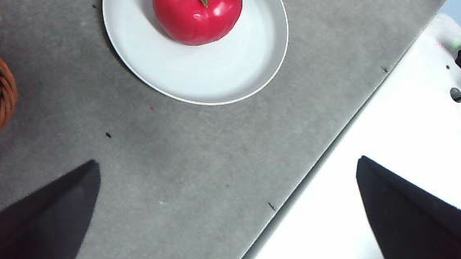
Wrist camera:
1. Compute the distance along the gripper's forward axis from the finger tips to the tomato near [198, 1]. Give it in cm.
20.6 centimetres.
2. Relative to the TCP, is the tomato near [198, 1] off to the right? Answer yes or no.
No.
